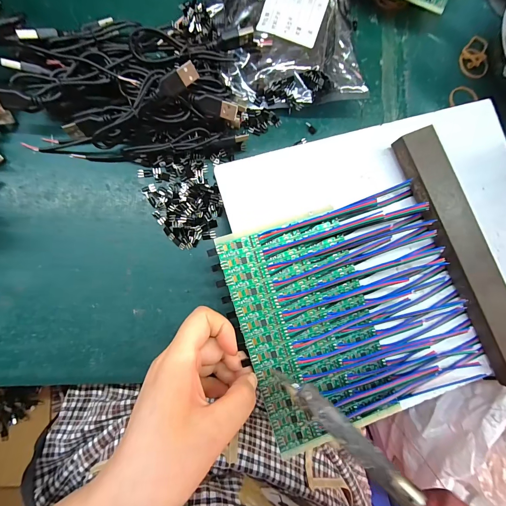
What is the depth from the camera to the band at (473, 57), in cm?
28.4
